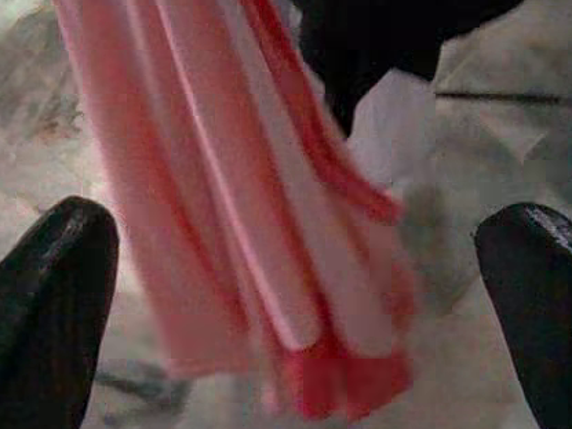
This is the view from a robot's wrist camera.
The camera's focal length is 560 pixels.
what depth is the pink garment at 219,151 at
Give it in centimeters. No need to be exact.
About 29 centimeters.
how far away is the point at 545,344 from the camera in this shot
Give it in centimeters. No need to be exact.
I'd estimate 8 centimeters.
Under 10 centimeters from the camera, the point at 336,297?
no
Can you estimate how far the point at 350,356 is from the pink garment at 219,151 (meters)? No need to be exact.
roughly 0.20 meters
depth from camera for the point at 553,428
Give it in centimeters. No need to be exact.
I'd say 8 centimeters.
